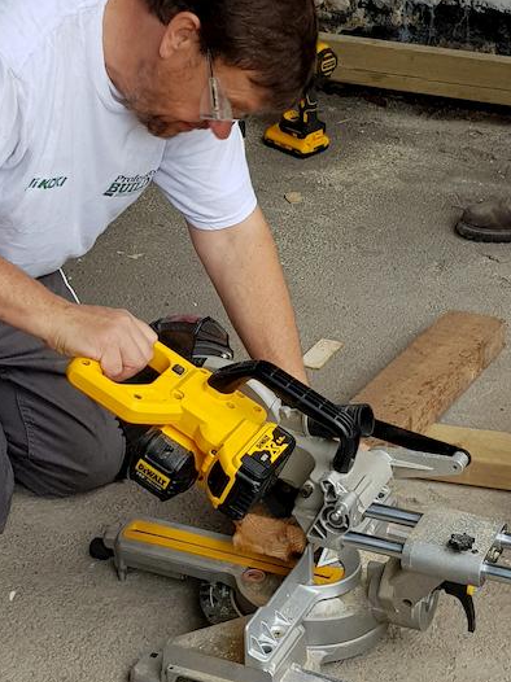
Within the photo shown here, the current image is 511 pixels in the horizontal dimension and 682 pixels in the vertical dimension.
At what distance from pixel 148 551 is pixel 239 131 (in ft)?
2.94

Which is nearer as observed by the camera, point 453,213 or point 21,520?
point 21,520

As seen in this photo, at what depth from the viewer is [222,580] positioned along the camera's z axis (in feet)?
7.85

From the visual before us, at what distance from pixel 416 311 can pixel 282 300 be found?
1036 millimetres

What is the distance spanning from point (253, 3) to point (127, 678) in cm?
124

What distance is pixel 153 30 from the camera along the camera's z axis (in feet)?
7.10

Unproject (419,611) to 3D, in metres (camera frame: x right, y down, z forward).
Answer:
(0.29, 0.48, 2.23)

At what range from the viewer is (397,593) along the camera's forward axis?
218 centimetres

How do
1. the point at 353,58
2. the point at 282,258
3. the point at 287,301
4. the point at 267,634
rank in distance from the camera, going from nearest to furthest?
1. the point at 267,634
2. the point at 287,301
3. the point at 282,258
4. the point at 353,58

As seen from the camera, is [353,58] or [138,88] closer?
[138,88]

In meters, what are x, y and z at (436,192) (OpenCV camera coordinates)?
(0.64, -0.52, 4.34)

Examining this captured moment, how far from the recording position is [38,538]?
106 inches

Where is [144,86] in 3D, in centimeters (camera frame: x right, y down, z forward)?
(-20, -46, 223)

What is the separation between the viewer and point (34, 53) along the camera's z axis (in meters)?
2.13

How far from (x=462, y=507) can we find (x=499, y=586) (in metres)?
0.26

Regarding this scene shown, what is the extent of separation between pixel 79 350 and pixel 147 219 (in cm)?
216

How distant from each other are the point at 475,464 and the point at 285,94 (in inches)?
41.7

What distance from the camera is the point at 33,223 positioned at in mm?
2431

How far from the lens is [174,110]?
2.23 metres

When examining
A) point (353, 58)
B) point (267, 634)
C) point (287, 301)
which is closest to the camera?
point (267, 634)

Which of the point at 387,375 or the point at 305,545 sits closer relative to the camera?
the point at 305,545

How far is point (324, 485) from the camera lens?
6.89 feet

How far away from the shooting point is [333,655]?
2.28 metres
